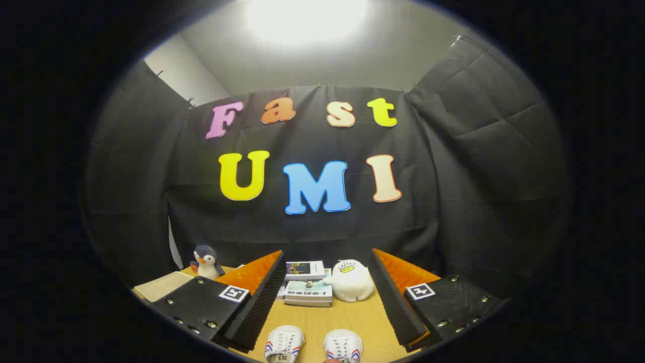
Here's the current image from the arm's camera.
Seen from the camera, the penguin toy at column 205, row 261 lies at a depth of 475 mm.
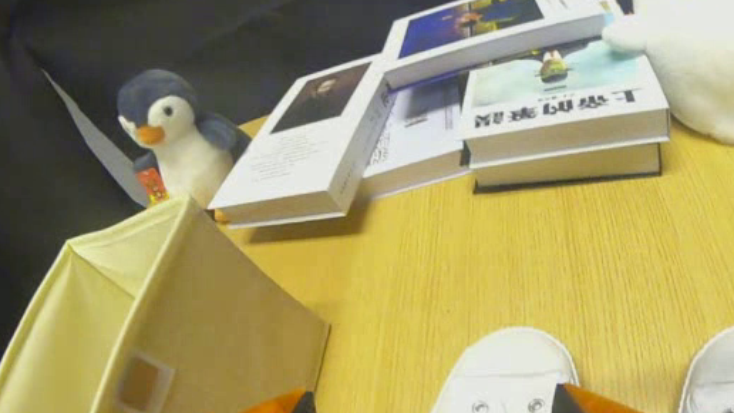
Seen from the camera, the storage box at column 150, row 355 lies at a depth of 223 mm.
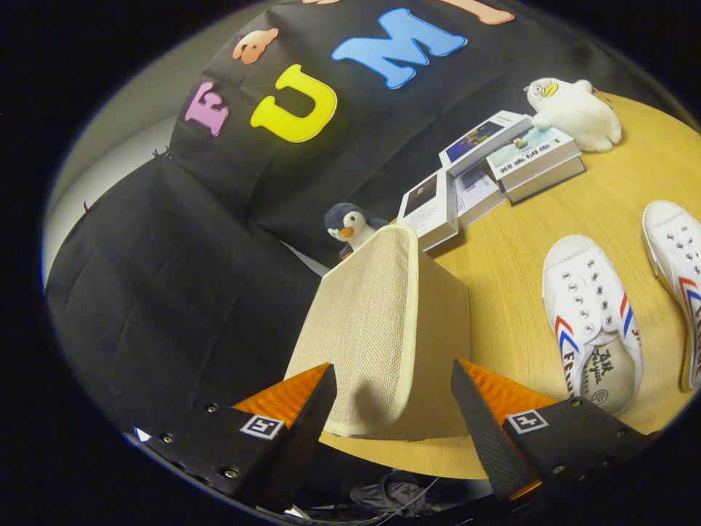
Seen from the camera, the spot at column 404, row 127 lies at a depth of 663 mm.
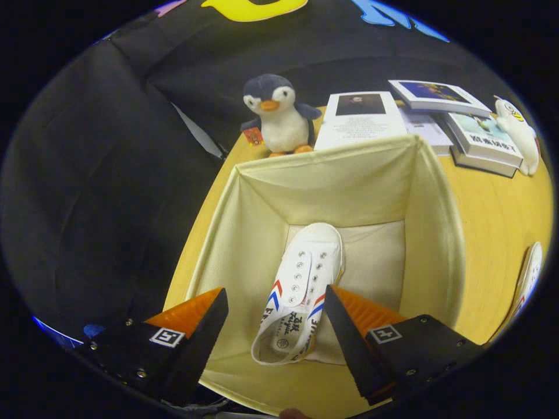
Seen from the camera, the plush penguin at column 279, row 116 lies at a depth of 349 mm.
